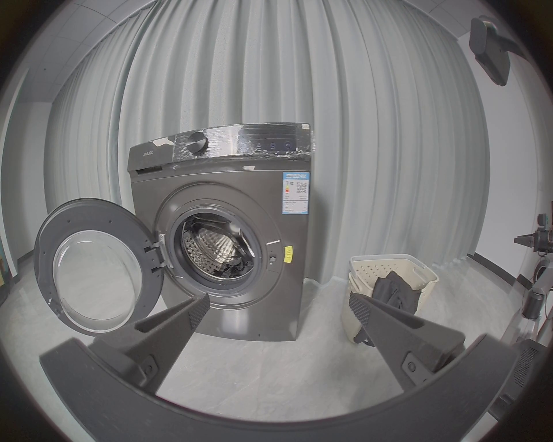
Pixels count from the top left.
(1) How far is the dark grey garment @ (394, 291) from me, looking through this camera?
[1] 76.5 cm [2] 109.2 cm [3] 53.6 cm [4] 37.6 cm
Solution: [4] 37.6 cm
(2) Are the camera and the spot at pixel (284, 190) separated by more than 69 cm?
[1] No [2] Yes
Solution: [1] No
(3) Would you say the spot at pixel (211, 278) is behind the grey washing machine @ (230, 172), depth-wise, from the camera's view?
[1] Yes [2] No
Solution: [1] Yes
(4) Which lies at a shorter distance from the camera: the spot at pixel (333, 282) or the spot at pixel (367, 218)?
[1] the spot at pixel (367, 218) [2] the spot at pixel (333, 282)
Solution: [1] the spot at pixel (367, 218)
